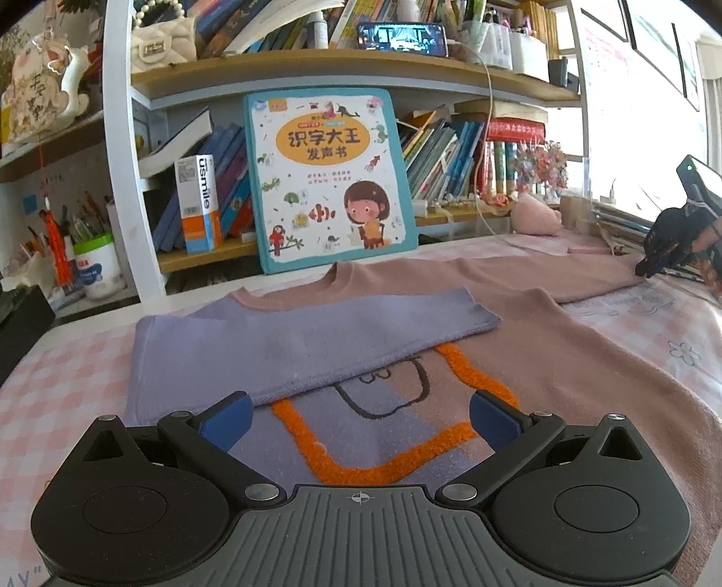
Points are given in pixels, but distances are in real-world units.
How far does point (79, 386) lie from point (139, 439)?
0.27m

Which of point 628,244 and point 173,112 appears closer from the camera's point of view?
point 628,244

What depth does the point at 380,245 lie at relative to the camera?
0.50 m

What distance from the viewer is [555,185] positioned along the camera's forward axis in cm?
66.1

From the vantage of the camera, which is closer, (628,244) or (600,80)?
(628,244)

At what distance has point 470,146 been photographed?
604 millimetres

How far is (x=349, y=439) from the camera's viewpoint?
0.18 meters

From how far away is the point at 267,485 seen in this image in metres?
0.06

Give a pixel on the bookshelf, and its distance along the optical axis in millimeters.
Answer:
[315,72], 461 millimeters

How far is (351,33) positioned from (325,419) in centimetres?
59.2

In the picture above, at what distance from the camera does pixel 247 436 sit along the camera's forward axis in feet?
0.59

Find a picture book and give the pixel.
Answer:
(325, 181)

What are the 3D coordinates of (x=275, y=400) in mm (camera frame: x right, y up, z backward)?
(-57, -58, -208)

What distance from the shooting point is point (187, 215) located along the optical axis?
42.4cm

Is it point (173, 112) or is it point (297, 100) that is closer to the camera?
point (297, 100)

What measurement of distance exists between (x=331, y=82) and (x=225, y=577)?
0.65 metres

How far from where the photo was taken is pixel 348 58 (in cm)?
40.4

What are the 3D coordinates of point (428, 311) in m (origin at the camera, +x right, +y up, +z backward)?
(0.058, 0.000, -0.295)

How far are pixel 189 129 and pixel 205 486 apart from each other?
49.4cm
